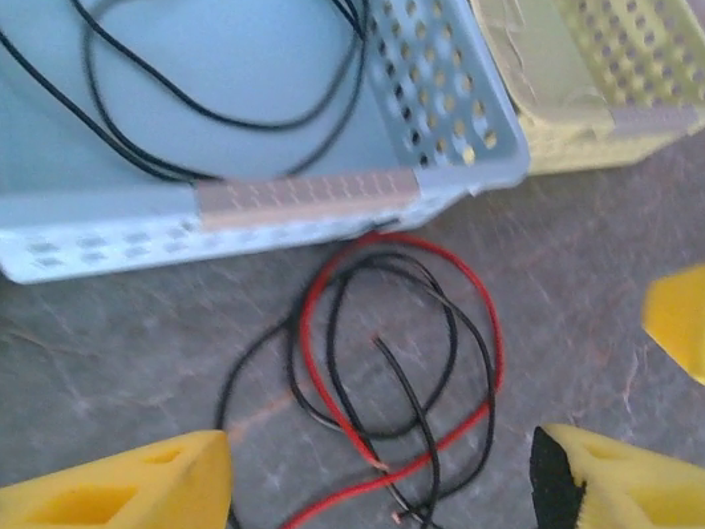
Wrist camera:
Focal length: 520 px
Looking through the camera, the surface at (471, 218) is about 30.9 cm away.
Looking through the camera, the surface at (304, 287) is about 25.0 cm away.
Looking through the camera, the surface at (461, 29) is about 24.2 cm away.
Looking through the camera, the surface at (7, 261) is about 17.7 cm away.
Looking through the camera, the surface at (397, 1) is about 27.9 cm away.
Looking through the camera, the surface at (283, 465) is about 21.8 cm away.
